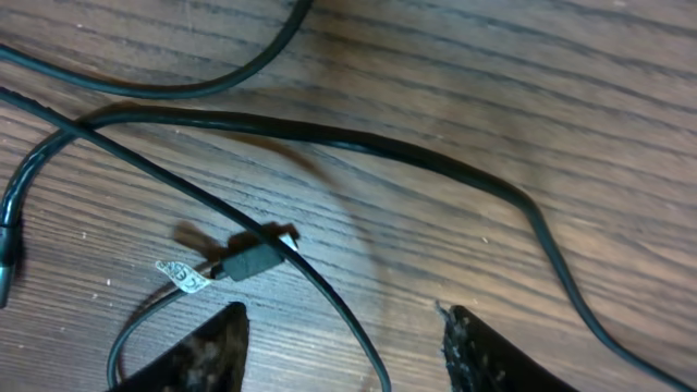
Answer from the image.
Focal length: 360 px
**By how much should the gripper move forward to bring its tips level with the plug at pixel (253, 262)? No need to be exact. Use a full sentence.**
Measured along the approach axis, the fingertips are short of the plug at pixel (253, 262) by 4 centimetres.

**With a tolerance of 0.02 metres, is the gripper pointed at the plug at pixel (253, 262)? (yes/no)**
no

